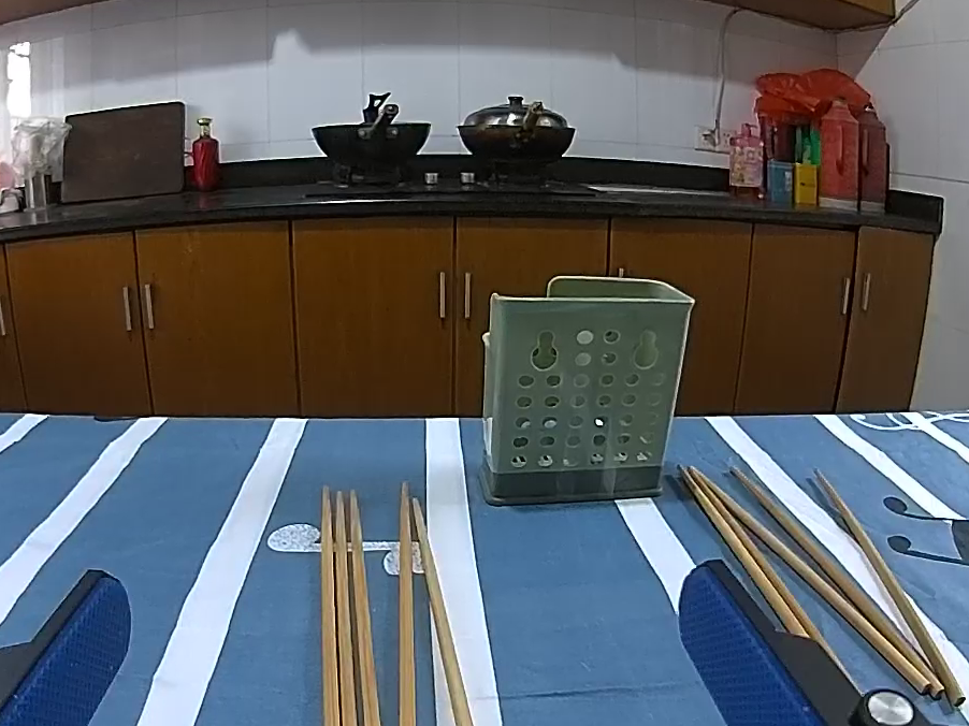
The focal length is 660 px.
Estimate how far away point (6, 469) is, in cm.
46.5
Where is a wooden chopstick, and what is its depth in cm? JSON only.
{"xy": [434, 587], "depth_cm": 34.4}
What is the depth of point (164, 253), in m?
1.46
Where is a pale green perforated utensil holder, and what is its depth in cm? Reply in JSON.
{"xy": [582, 365], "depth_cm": 40.6}
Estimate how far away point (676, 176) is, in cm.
200.4
